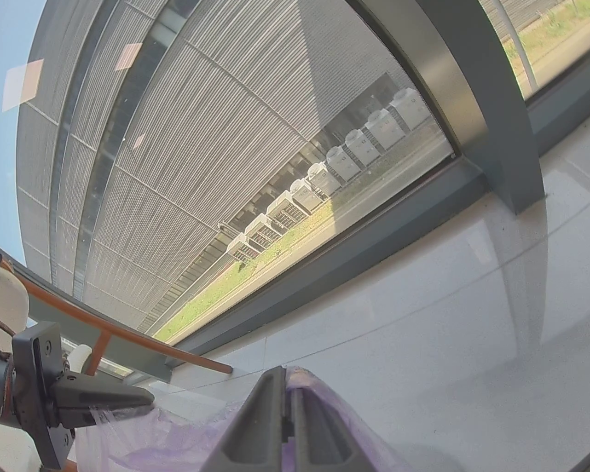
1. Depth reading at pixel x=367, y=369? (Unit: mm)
The depth is 363 millimeters.
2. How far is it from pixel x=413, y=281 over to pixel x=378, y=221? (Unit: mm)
About 140 millimeters apart.
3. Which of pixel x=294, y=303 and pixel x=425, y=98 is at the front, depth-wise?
Should be pixel x=425, y=98.
